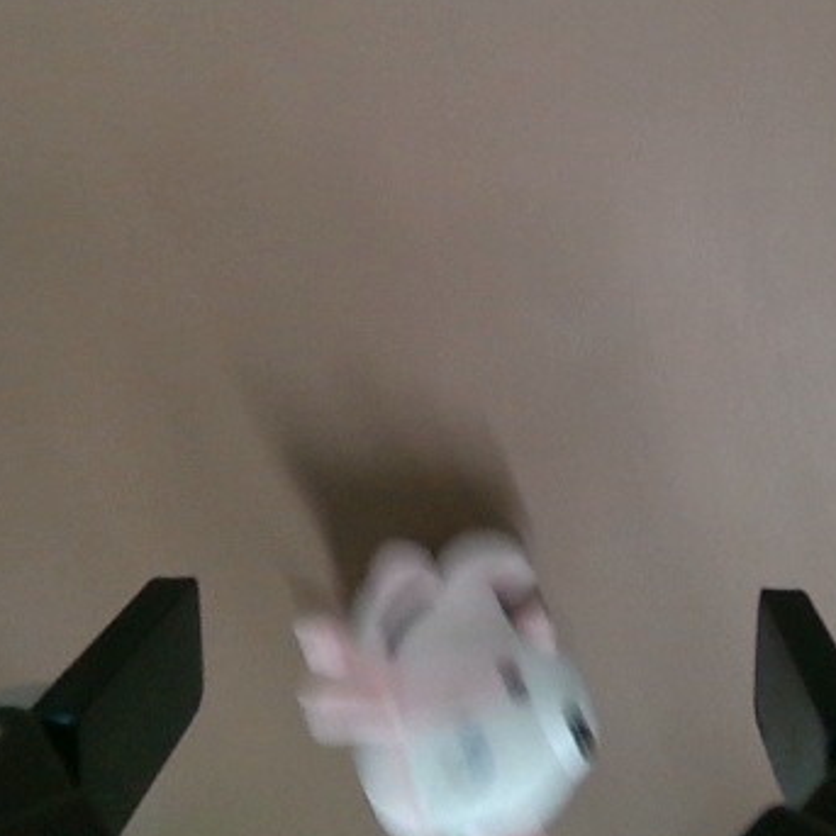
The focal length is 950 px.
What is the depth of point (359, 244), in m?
0.483
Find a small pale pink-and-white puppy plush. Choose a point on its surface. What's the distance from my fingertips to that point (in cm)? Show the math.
Where the fingertips would meet: at (479, 645), depth: about 16.4 cm
Small pale pink-and-white puppy plush: at (452, 693), depth: about 45.3 cm
Forward = object depth - fingertip depth = 45.3 - 16.4 = 28.9 cm
Right of the fingertips: about -3.1 cm
Down from the fingertips: about 13.3 cm
Straight-line distance = sqrt(forward^2 + right^2 + down^2) = sqrt(28.9^2 + (-3.1)^2 + 13.3^2) = 32.0 cm
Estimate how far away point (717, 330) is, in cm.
50.2
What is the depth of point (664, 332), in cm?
50.2
